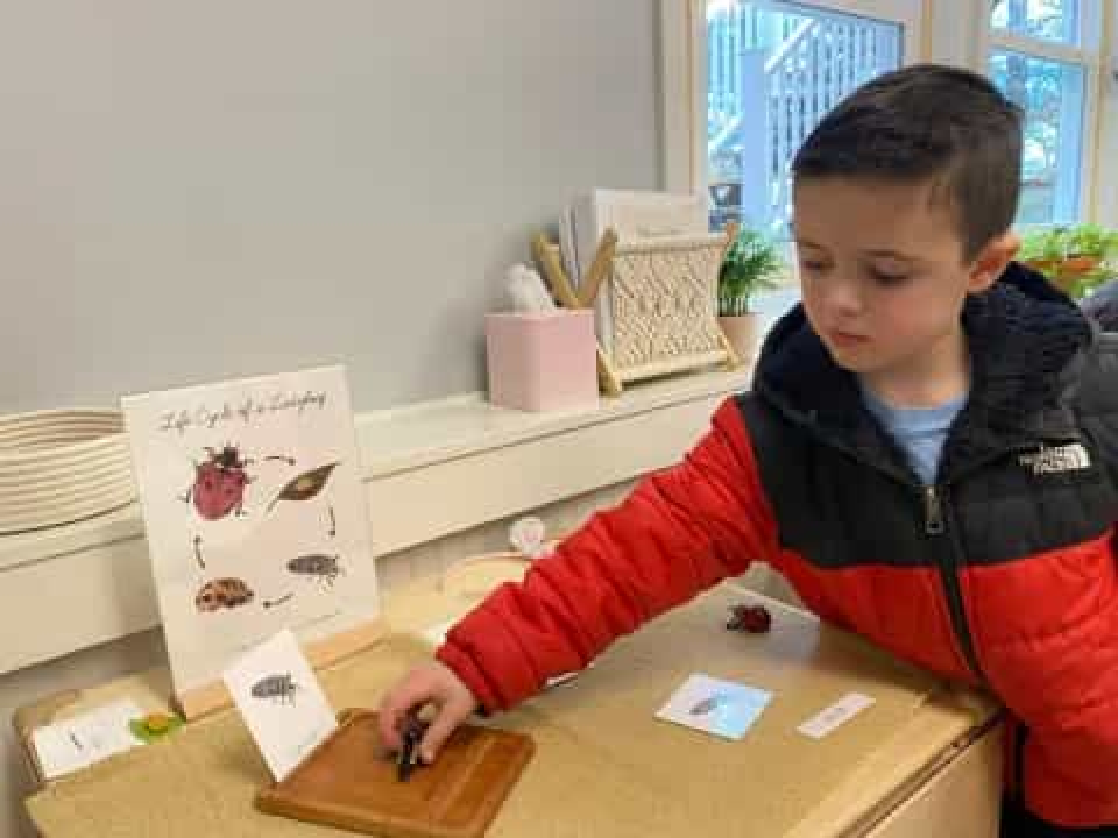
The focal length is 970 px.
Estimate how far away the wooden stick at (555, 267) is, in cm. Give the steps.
Endpoints: (537, 233), (569, 308)
True size ~ 12.1 cm
Apparent size = sqrt((569 - 537)**2 + (308 - 233)**2) = 82 px
Depth = focal length * true size / apparent size = 970 * 12.1 / 82 = 143.1 cm
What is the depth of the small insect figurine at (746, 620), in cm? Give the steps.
Endpoints: (726, 621), (772, 623)
True size ~ 4.9 cm
Apparent size = sqrt((772 - 726)**2 + (623 - 621)**2) = 46 px
Depth = focal length * true size / apparent size = 970 * 4.9 / 46 = 103.3 cm
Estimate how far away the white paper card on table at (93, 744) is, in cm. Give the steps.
Endpoints: (32, 752), (142, 712)
True size ~ 10.6 cm
Apparent size = sqrt((142 - 32)**2 + (752 - 712)**2) = 117 px
Depth = focal length * true size / apparent size = 970 * 10.6 / 117 = 87.9 cm
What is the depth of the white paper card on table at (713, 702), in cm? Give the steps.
Endpoints: (670, 694), (758, 719)
True size ~ 8.3 cm
Apparent size = sqrt((758 - 670)**2 + (719 - 694)**2) = 91 px
Depth = focal length * true size / apparent size = 970 * 8.3 / 91 = 88.5 cm
